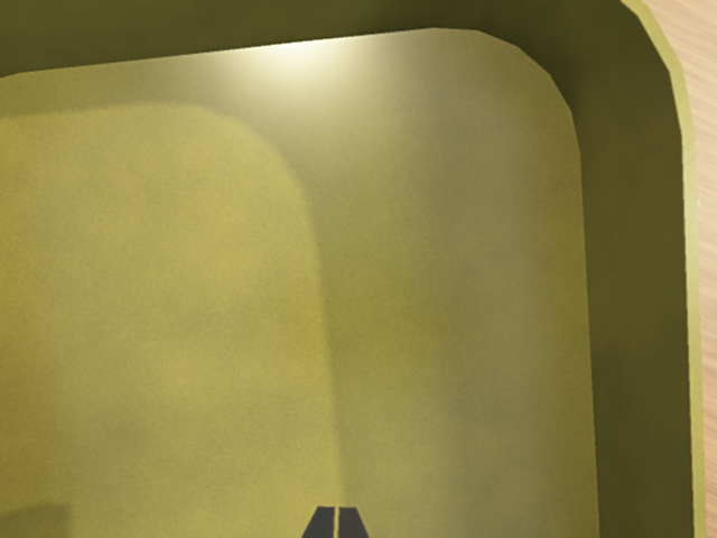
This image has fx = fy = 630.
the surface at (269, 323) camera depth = 17.0cm
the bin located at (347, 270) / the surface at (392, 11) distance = 6.5cm
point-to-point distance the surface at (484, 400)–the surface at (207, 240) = 8.6cm
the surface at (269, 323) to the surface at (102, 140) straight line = 6.5cm
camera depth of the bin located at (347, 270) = 16.7cm
